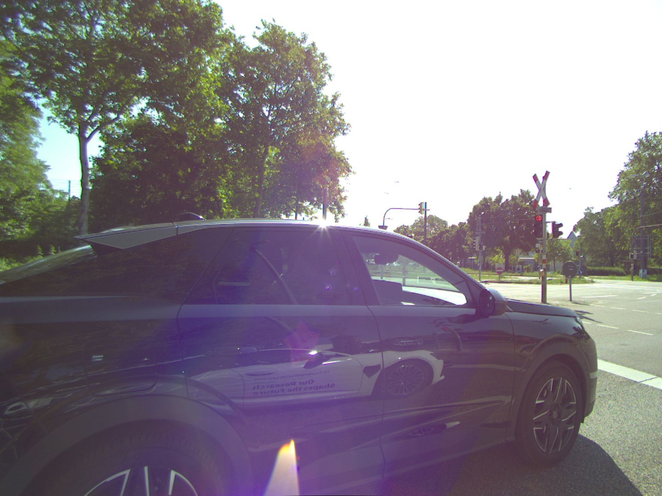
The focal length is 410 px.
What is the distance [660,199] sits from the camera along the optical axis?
1843 inches

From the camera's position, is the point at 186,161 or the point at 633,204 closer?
the point at 186,161

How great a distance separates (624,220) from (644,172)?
7.44m

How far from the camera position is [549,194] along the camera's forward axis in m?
14.1

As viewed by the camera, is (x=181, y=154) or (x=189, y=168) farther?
(x=189, y=168)

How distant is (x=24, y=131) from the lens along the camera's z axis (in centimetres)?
1965

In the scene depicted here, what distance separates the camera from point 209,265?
1.93m

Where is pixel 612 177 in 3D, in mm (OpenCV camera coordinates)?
(37774, -9114, 54337)

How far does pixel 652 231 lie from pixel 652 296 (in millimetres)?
51456

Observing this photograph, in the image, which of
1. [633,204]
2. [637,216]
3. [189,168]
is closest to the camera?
[189,168]

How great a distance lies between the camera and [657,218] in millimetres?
46558

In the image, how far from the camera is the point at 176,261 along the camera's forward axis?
6.15ft

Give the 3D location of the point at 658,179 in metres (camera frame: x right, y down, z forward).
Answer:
(39.71, -8.03, 49.09)

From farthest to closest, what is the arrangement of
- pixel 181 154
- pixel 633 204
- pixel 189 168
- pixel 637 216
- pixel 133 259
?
pixel 633 204
pixel 637 216
pixel 189 168
pixel 181 154
pixel 133 259

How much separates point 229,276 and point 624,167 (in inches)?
2552

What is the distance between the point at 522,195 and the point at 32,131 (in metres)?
63.5

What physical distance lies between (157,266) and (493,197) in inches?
2667

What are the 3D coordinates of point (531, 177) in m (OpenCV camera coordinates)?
(7.20, -2.44, 14.62)

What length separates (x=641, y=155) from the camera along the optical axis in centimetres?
5034

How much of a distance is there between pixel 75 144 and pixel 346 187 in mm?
22251

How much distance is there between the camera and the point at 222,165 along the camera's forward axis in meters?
28.8

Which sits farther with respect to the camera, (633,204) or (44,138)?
(633,204)

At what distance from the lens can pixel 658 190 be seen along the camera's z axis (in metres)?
48.0
